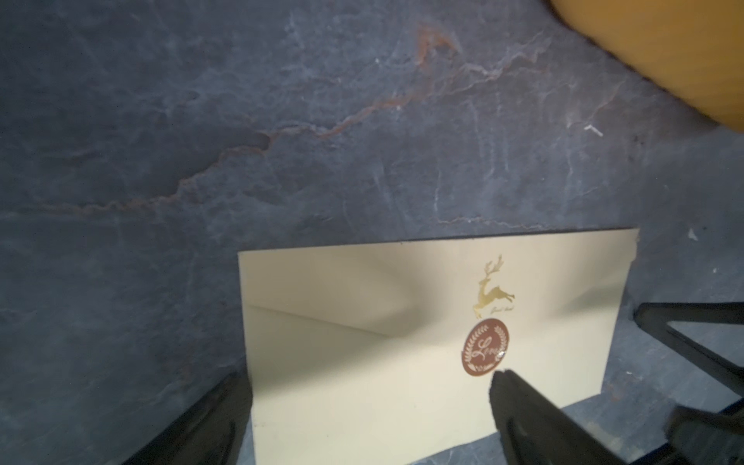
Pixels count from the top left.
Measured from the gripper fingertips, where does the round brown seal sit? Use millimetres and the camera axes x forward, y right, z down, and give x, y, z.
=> (41, 61, 4)
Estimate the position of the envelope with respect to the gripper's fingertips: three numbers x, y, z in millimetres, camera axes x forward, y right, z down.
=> (18, 6, -12)
